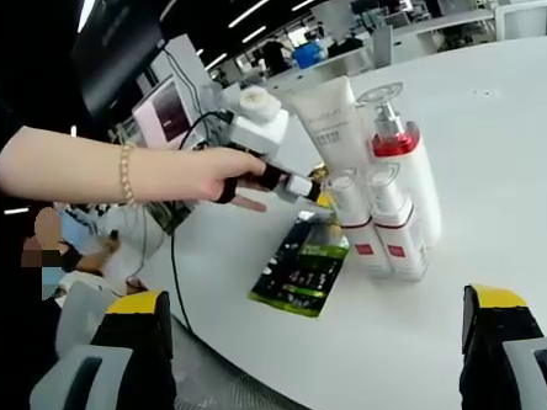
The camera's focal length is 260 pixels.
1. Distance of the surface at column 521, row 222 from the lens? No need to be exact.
17 cm
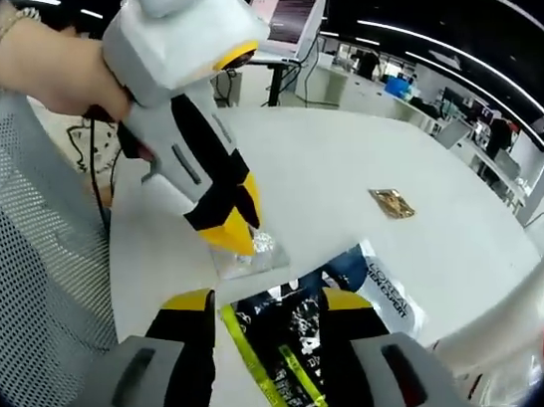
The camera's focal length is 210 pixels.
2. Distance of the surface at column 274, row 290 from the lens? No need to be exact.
16 cm
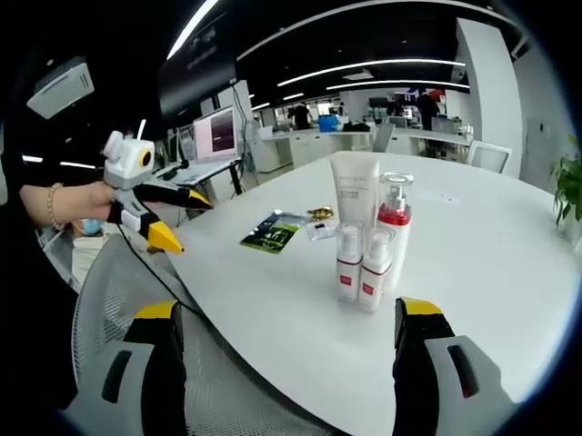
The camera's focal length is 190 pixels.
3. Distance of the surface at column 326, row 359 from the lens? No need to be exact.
18 cm
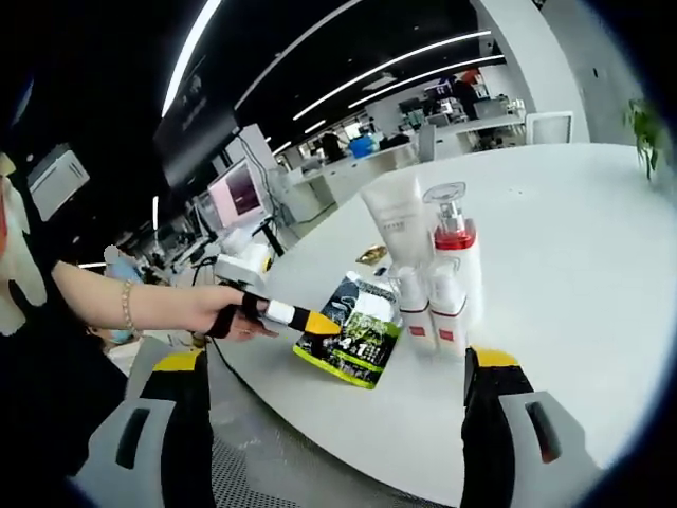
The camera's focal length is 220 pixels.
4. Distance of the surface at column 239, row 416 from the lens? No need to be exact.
25 cm
